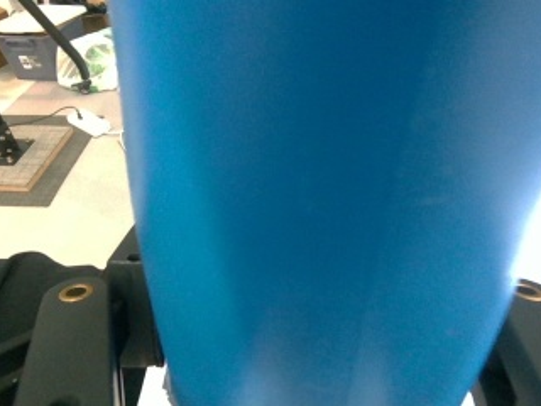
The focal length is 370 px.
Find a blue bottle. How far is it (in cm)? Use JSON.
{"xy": [350, 129], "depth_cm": 3.8}
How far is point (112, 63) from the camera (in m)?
2.00
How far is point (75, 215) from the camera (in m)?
1.29
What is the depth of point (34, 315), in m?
0.34
